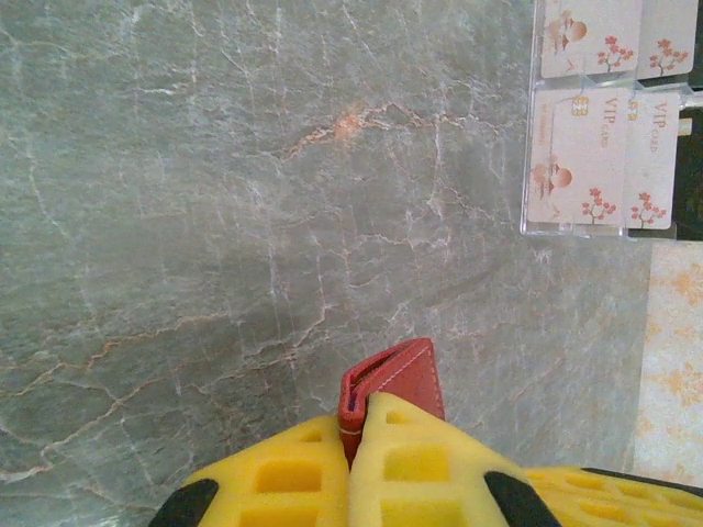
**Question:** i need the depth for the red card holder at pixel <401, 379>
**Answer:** 11.5 cm.

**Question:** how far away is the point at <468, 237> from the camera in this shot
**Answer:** 23.9 cm.

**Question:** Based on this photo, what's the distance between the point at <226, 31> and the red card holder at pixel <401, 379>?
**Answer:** 11.7 cm.

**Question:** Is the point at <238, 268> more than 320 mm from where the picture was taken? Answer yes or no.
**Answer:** No.

